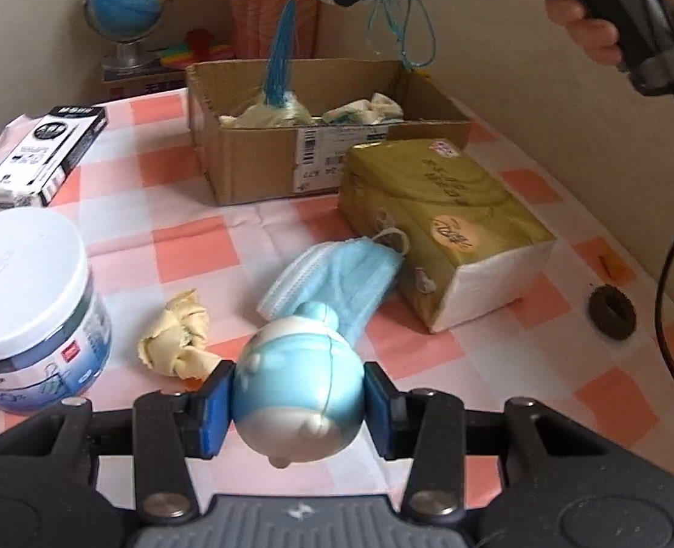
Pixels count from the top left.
Camera-to-spot at pixel column 528, row 264 range? (Unit: centimetres) -> 28.0 centimeters
How far away from the viewer does the spot at pixel column 143, row 391 sit? (Unit: centimetres) -> 22.6 centimeters
Distance of the spot at pixel column 557, row 95 from the lens? (Unit: centimetres) -> 42.9 centimeters
Length of the straight line joining the spot at pixel column 293, row 256 and the spot at pixel column 367, row 143? (Unit: centimetres) -> 10.8 centimeters
Where along the depth axis is the spot at pixel column 36, row 88, counting from the camera? (Unit: centimetres) -> 98.8 centimeters
